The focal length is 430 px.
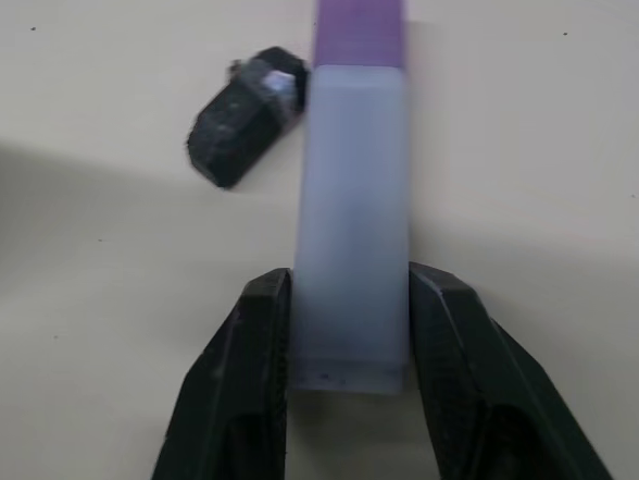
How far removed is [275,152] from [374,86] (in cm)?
3.4

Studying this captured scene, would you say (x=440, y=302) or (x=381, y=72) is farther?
(x=381, y=72)

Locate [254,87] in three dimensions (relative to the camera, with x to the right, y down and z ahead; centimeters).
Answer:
(-1.7, -3.9, 10.9)

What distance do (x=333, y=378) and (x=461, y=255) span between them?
0.154 feet

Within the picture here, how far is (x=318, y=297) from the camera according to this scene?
86mm

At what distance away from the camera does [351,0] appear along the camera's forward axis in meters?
0.104

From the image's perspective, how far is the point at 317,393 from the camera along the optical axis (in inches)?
3.78

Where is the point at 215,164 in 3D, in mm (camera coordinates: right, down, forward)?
(-26, -19, 106)

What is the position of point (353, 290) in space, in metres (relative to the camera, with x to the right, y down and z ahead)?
(0.007, 0.010, 0.086)

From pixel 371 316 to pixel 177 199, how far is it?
63mm

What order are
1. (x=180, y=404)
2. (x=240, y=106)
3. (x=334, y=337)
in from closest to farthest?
(x=180, y=404) → (x=334, y=337) → (x=240, y=106)

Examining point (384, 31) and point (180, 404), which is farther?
point (384, 31)

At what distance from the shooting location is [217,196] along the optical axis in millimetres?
115

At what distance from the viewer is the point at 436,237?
0.110m

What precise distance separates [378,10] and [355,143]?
0.121 ft

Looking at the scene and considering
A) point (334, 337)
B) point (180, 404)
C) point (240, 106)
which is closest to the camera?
point (180, 404)

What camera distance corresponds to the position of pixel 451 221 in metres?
0.111

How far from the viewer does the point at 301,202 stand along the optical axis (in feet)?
0.303

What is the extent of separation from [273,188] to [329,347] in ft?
0.161

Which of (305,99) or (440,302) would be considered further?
(305,99)

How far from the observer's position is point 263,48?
129 millimetres

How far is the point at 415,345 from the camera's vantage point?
0.279 ft

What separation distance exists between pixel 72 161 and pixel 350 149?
0.264 feet
